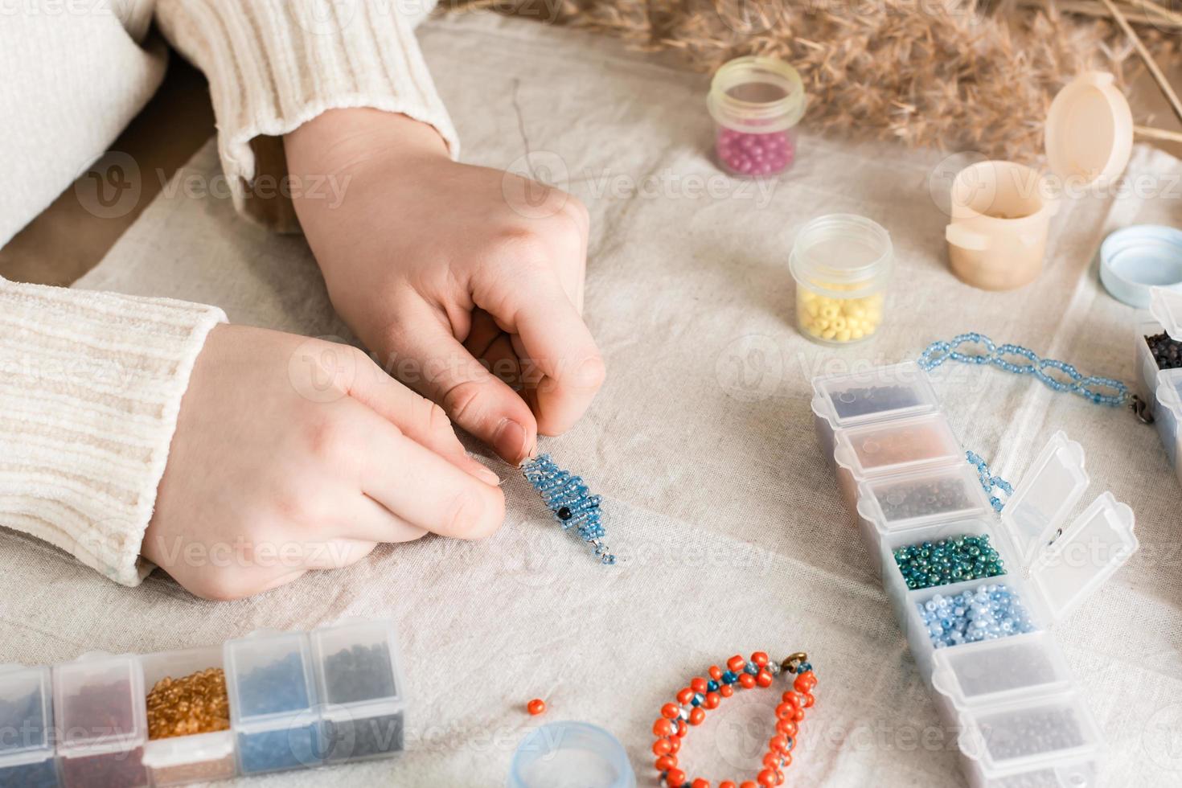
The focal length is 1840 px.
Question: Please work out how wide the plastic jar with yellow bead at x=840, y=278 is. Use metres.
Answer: 0.033 m

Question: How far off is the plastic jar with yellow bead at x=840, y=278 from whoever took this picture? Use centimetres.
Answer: 61.5 cm

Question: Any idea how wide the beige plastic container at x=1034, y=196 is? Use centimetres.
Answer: 2.9 cm

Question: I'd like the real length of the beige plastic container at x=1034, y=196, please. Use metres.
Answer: 0.087 m

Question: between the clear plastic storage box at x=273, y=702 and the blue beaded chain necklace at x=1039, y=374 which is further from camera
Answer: the blue beaded chain necklace

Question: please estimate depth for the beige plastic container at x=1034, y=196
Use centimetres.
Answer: 65.1 cm

